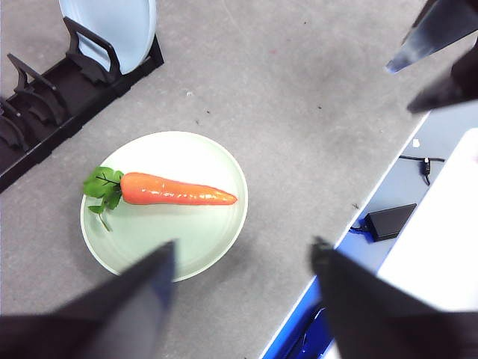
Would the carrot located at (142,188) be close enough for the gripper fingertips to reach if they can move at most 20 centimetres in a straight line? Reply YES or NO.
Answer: NO.
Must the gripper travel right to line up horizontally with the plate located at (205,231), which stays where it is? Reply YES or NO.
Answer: NO.
